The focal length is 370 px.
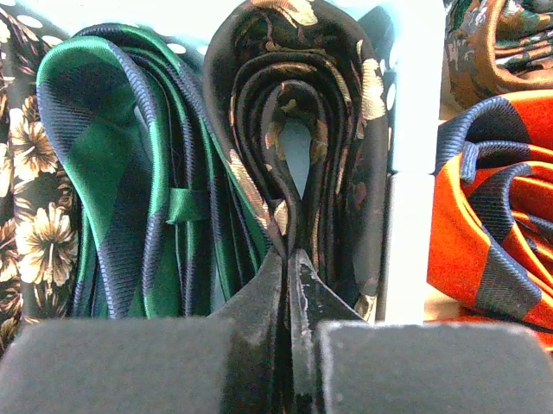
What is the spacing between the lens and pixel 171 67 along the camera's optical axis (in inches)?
5.70

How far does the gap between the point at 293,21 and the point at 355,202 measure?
2.62 inches

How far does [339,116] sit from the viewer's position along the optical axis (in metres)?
0.147

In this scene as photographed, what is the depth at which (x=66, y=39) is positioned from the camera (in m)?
0.152

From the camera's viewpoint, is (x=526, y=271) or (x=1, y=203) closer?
(x=526, y=271)

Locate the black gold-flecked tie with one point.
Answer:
(301, 111)

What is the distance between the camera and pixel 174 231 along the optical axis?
150 mm

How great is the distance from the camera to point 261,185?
0.459 ft

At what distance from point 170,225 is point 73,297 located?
0.180 ft

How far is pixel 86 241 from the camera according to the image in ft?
0.525

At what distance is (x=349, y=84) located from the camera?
13.6 cm

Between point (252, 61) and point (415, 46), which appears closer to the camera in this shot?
point (415, 46)

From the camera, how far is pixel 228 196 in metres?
0.159

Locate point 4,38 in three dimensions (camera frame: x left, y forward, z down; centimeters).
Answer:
(9.6, 13.5, -6.0)

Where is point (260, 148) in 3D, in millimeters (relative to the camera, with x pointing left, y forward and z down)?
(6, 147, -23)

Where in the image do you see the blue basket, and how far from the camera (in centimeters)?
[412,241], 11.0 centimeters

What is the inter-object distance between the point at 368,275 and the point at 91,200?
10.0 cm

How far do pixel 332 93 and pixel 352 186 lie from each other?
0.040 meters

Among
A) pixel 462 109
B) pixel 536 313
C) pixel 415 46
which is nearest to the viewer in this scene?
pixel 415 46
